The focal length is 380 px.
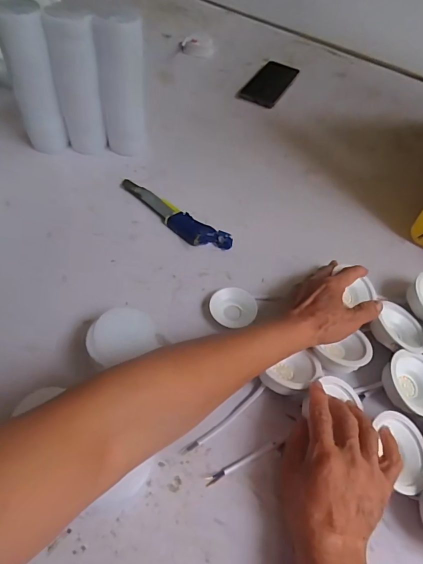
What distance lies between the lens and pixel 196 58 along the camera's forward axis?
861 mm

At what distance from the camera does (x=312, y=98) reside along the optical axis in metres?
0.810

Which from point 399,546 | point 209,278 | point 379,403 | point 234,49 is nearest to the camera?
point 399,546

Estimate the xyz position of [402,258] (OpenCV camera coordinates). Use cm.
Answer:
(27.8, -3.4, 55.8)

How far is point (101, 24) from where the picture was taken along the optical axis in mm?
500

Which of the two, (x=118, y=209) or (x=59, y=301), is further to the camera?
(x=118, y=209)

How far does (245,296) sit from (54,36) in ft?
1.398

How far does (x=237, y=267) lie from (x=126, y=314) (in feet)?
0.591

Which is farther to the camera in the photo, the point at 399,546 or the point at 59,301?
the point at 59,301

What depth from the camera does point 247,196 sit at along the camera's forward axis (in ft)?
2.010

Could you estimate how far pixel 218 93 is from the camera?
2.564 feet

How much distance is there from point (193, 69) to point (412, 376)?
0.743 m

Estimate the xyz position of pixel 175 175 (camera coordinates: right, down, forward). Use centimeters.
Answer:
(-5.8, -17.3, 62.5)

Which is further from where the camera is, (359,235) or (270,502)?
(359,235)

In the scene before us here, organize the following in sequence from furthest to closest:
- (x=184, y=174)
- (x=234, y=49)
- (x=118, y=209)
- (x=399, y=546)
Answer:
1. (x=234, y=49)
2. (x=184, y=174)
3. (x=118, y=209)
4. (x=399, y=546)

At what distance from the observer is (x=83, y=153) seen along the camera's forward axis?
64.5 cm

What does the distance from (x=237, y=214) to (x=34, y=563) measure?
0.469 meters

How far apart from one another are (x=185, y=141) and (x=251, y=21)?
609 mm

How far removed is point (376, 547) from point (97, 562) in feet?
0.803

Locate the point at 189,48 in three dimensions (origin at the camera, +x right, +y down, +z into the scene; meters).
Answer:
(-0.049, -0.525, 0.860)

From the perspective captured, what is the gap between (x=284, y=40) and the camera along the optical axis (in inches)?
37.48

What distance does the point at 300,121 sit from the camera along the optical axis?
0.756 m

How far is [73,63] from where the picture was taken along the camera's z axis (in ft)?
1.753
